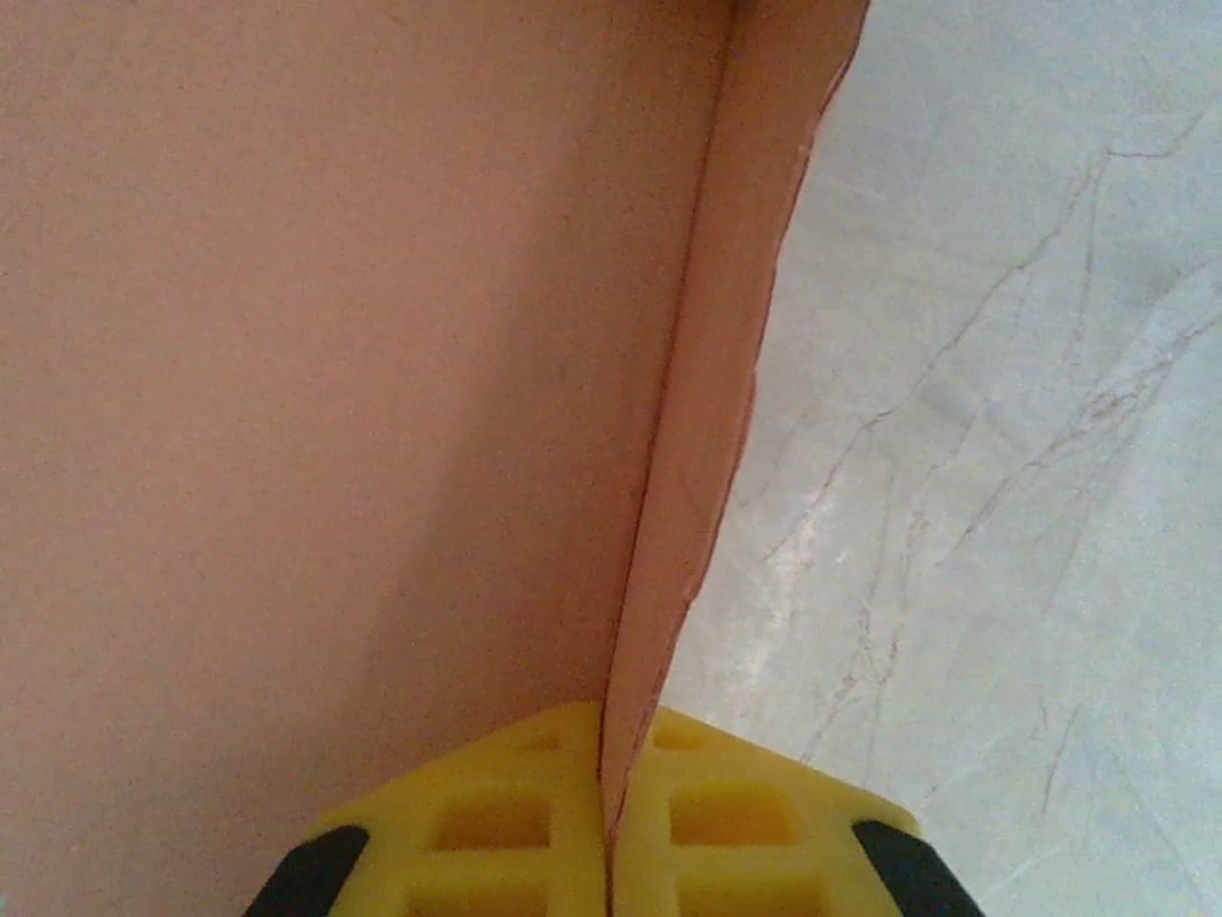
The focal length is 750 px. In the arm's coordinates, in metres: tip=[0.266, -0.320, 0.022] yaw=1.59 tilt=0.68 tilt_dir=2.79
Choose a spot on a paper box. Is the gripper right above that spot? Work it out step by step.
Paper box: pixel (388, 287)
Spot straight below the gripper: (594, 736)
Error right in the image ≈ -0.028 m
Error up in the image ≈ 0.058 m
Image right, in the arm's axes = (cos(yaw), sin(yaw)) = (cos(1.59), sin(1.59)) = (-0.019, 1.000)
Image up, in the arm's axes = (-sin(yaw), cos(yaw)) = (-1.000, -0.019)
Move = error right * image right + error up * image up = -0.028 * (-0.019, 1.000) + 0.058 * (-1.000, -0.019) = (-0.057, -0.029) m
New position = tip + move = (0.266, -0.320) + (-0.057, -0.029) = (0.209, -0.349) m
Length of the move = sqrt((-0.057)^2 + (-0.029)^2) = 0.064 m
Lined up (within 0.02 m)? 0.064 >= 0.02, so no
